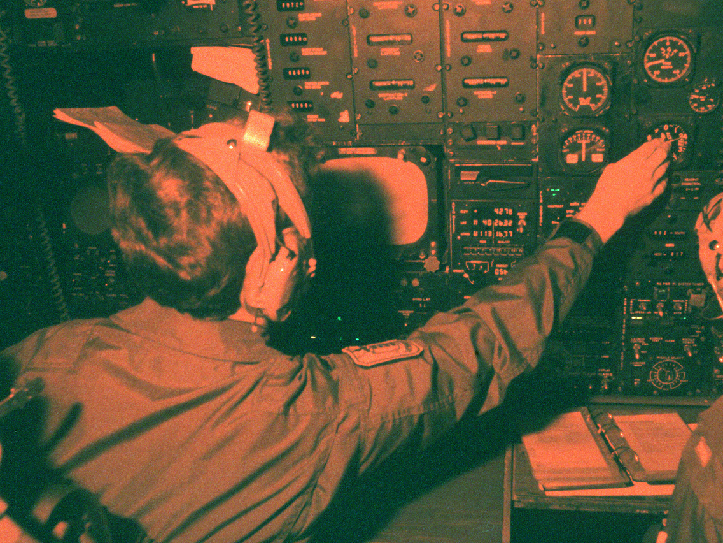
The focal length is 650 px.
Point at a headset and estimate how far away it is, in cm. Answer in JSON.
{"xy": [244, 185], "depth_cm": 65.5}
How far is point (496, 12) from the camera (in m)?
0.900
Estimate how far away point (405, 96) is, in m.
0.951
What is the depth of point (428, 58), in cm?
93.0
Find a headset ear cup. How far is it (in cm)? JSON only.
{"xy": [280, 279], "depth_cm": 67.9}
